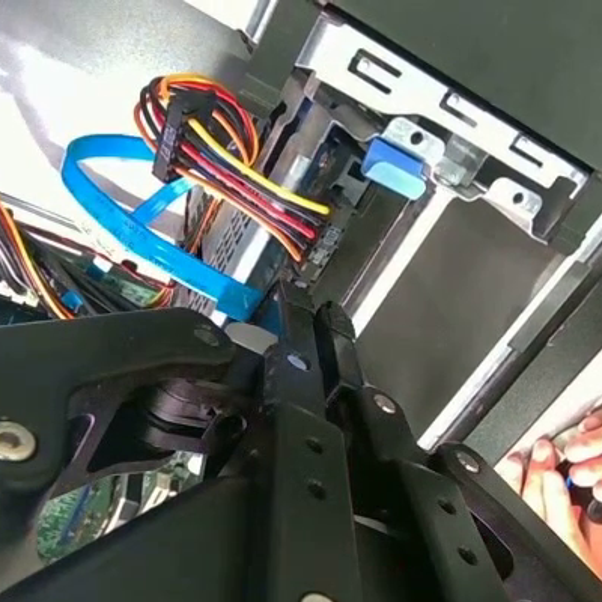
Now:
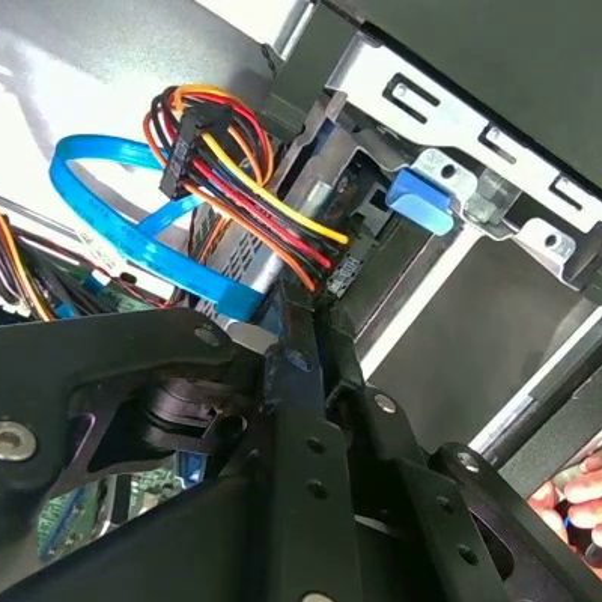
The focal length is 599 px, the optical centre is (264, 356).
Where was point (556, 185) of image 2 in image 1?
[516, 145]
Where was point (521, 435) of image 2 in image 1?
[503, 384]
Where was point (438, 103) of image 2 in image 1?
[400, 74]
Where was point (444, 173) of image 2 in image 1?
[413, 140]
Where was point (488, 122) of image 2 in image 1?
[447, 89]
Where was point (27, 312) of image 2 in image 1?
[35, 301]
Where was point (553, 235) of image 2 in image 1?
[520, 193]
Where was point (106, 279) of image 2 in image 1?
[107, 265]
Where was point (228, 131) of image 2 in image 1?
[213, 116]
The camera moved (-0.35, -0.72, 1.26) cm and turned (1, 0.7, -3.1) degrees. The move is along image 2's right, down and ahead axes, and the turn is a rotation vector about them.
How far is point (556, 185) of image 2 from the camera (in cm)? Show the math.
In image 1: (516, 145)
Lens distortion: small
Corrected for the turn = (516, 145) rotated by (-1, -0.7, 3.1) degrees = (517, 171)
Shift in x = 517 - 556 = -39 px
Pixels from centre = 517 - 264 = 253 px
Depth = (focal length · move right - pixels from centre · move ahead) / shift = (599 · (-0.35) - 253 · 1.26) / (-39) = (-209.65 - 318.78) / (-39) = -528.43 / (-39) = 13.5 cm
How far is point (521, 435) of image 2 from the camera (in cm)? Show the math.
In image 1: (503, 384)
Lens distortion: small
Corrected for the turn = (503, 384) rotated by (-1, -0.7, 3.1) degrees = (493, 407)
Shift in x = 493 - 521 = -28 px
Pixels from centre = 493 - 264 = 229 px
Depth = (focal length · move right - pixels from centre · move ahead) / shift = (599 · (-0.35) - 229 · 1.26) / (-28) = (-209.65 - 288.54) / (-28) = -498.19 / (-28) = 17.8 cm
